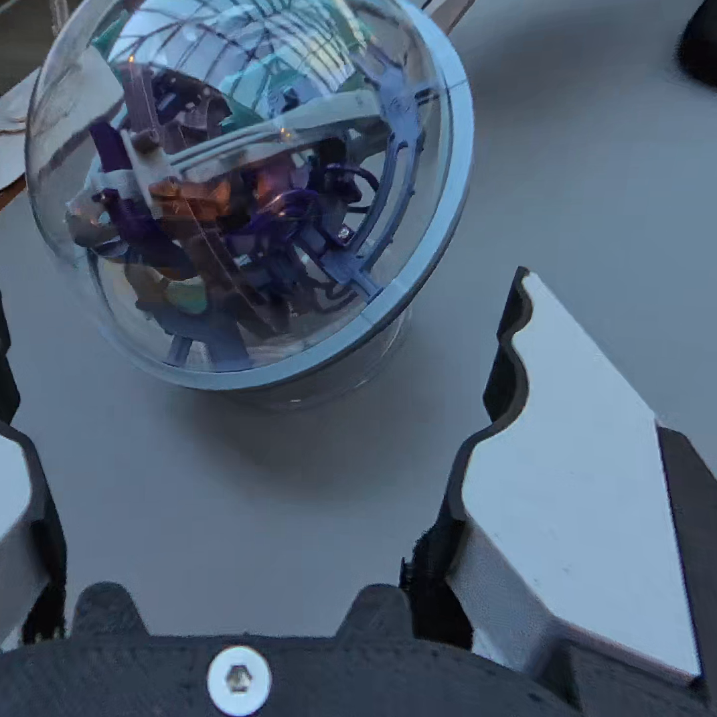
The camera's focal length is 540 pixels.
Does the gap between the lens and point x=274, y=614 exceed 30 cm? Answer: No.
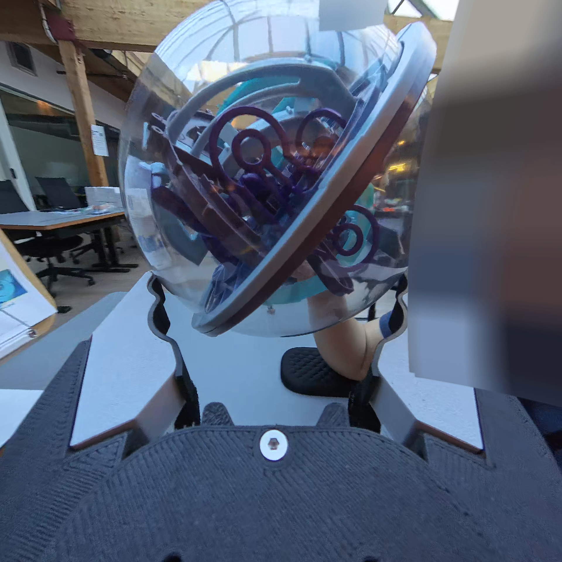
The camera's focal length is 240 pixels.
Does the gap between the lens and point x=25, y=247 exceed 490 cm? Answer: No.
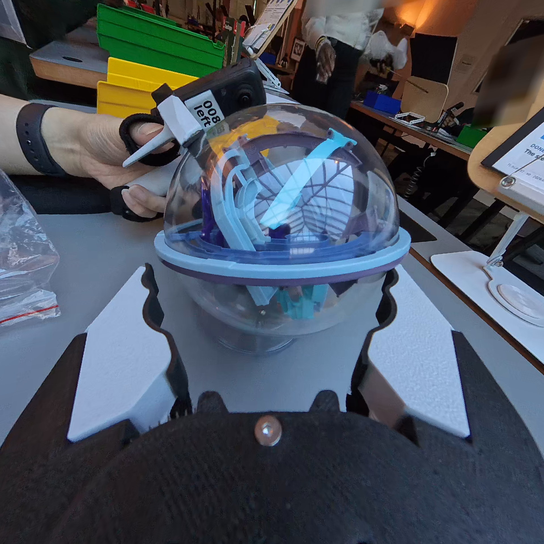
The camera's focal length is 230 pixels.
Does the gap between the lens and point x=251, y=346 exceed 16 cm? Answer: Yes.
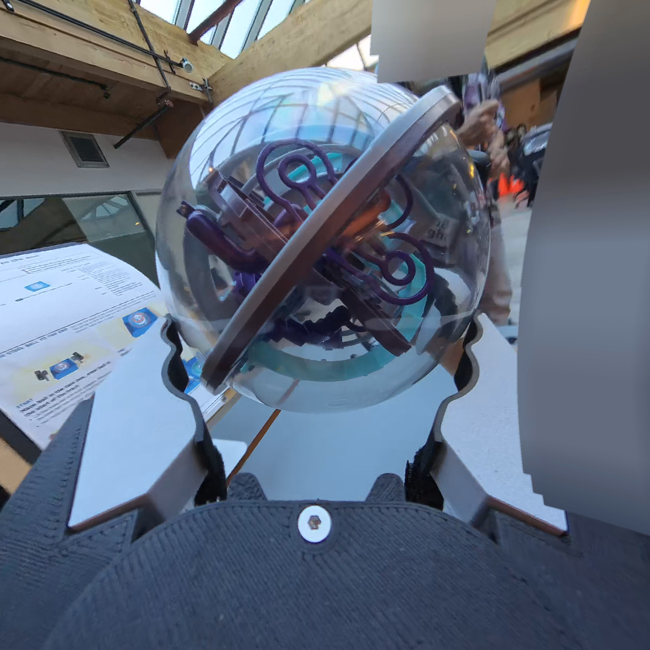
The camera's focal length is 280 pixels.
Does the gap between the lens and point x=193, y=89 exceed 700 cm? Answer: No.
